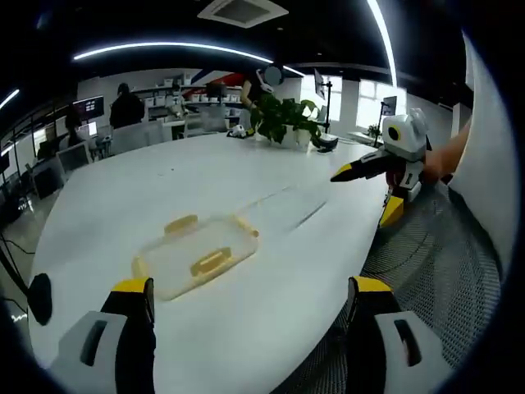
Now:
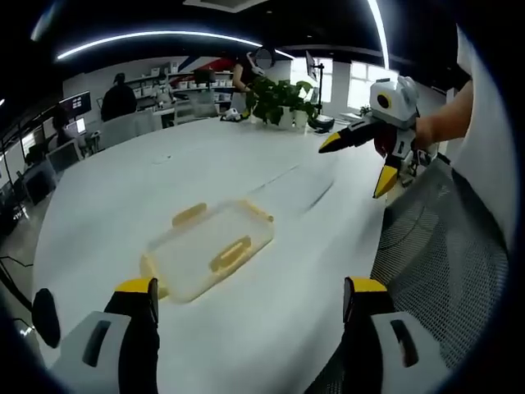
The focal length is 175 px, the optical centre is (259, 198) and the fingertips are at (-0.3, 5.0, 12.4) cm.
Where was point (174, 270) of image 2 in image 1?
[161, 272]
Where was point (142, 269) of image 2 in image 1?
[133, 269]
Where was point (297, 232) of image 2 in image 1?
[279, 248]
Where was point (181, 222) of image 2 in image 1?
[173, 230]
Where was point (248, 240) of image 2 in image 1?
[228, 250]
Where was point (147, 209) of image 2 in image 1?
[145, 217]
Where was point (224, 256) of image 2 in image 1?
[203, 263]
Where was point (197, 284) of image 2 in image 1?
[178, 286]
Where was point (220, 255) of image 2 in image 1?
[199, 262]
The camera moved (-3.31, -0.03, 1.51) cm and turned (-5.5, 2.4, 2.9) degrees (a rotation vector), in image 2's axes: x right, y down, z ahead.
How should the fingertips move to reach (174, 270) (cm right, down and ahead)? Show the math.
Match in image 1: (161, 272)
Lens distortion: too large to triangulate
Depth ≈ 18.7 cm
Right of the camera ≈ -10.7 cm
Down from the camera ≈ 9.1 cm
From the fingertips = (right, down, depth) − fingertips = (-10.7, 9.1, 18.7) − (-0.3, 5.0, 12.4) = (-10.4, 4.1, 6.3) cm
Is that point where the fingertips would close? no
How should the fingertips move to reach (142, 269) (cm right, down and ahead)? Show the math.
Match in image 1: (133, 269)
Lens distortion: too large to triangulate
Depth ≈ 18.0 cm
Right of the camera ≈ -15.6 cm
Down from the camera ≈ 9.5 cm
From the fingertips = (right, down, depth) − fingertips = (-15.6, 9.5, 18.0) − (-0.3, 5.0, 12.4) = (-15.3, 4.5, 5.6) cm
Is that point where the fingertips would close? no
